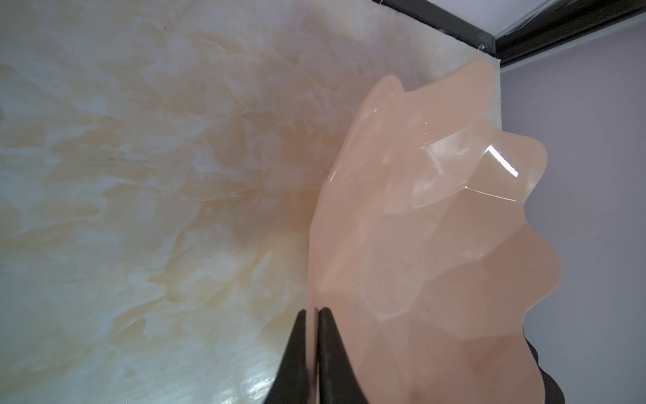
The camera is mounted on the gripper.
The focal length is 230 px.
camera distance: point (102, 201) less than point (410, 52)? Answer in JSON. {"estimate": true}
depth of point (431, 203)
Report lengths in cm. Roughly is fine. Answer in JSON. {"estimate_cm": 21}
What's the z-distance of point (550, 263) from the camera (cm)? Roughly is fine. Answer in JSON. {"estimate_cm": 20}
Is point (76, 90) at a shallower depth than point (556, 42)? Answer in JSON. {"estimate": true}
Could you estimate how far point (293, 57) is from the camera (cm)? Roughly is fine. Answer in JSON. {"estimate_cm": 15}
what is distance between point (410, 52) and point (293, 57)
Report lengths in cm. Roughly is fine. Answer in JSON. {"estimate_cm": 12}
